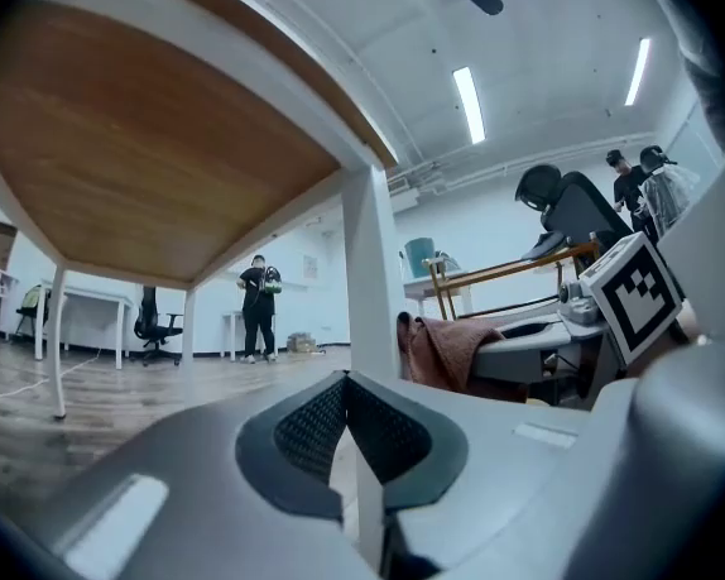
Pixel (254, 329) is less than 4 m from camera, true?

yes

Estimate the camera's range to pixel (188, 177). Answer in m.

approximately 0.2 m

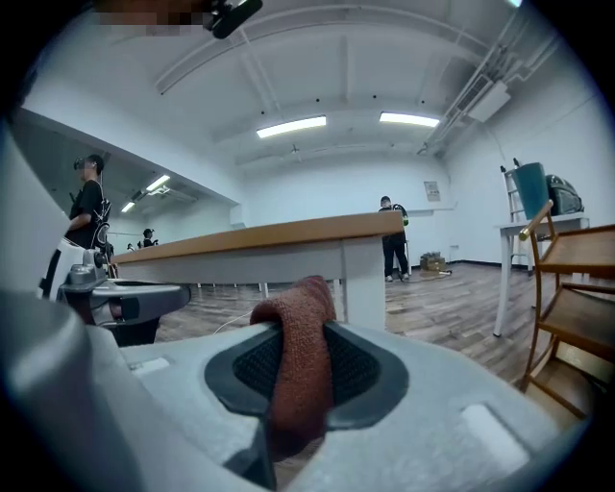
Pixel (311, 125) is less than 3 m from camera, true?

yes

Estimate the camera's range to pixel (421, 300). Answer in m.

approximately 1.4 m

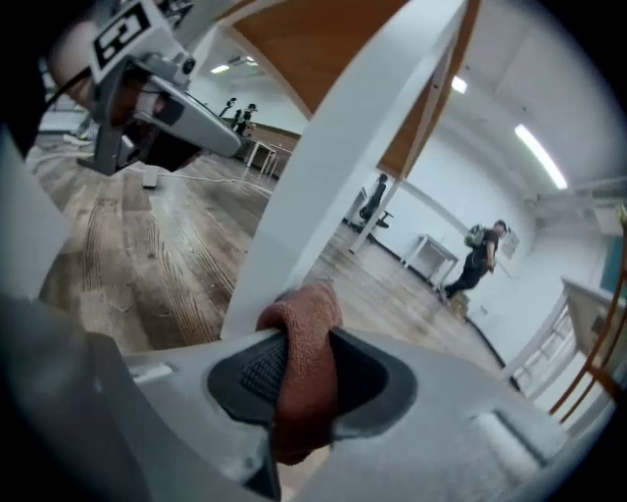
Pixel (419, 176) is less than 1.2 m from camera, true?

no

Estimate the camera's range to pixel (267, 166). Answer in m.

approximately 3.8 m

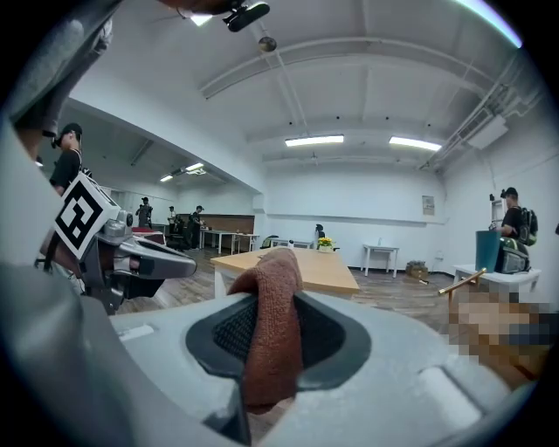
Pixel (302, 171) is less than 7 m from camera, true?

yes

Estimate the camera's range to pixel (180, 162). Answer in m.

approximately 4.0 m

